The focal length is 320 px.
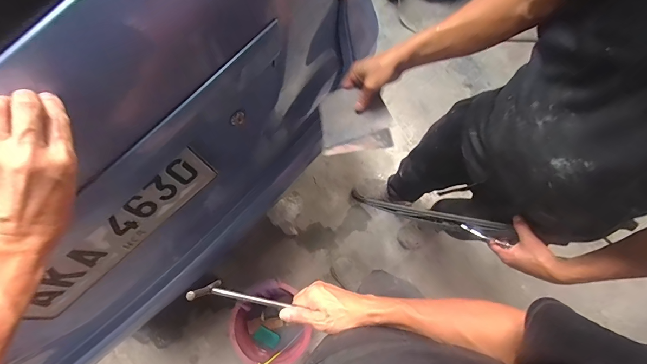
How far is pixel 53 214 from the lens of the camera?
0.276 meters

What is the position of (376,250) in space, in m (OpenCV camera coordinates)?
(0.231, 0.297, 1.388)

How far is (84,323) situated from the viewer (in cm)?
77.8

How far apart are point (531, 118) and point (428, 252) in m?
0.968

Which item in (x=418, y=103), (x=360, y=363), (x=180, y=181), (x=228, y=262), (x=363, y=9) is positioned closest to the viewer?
(x=360, y=363)

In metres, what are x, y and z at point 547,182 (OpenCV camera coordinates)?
(0.338, 0.000, 0.483)

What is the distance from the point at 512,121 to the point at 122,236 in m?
0.688

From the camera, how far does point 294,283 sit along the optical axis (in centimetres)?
134.3

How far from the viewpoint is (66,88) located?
1.999ft

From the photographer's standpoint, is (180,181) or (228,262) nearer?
(180,181)

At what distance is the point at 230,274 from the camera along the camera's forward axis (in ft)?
4.299

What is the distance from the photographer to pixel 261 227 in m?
1.393

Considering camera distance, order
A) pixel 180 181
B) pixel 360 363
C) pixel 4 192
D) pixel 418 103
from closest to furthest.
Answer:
pixel 4 192 < pixel 360 363 < pixel 180 181 < pixel 418 103

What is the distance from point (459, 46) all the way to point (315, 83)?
0.394 metres

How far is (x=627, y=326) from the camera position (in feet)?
4.162

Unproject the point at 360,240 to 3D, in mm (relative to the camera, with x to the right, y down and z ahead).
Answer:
(161, 256, 1409)

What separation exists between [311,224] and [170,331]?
708 mm

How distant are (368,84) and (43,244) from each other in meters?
0.526

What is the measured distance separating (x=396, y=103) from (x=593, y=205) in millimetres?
1123

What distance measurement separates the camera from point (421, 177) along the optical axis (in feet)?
3.319

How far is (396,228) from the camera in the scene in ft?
4.597

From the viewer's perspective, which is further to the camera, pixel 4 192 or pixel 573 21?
pixel 573 21
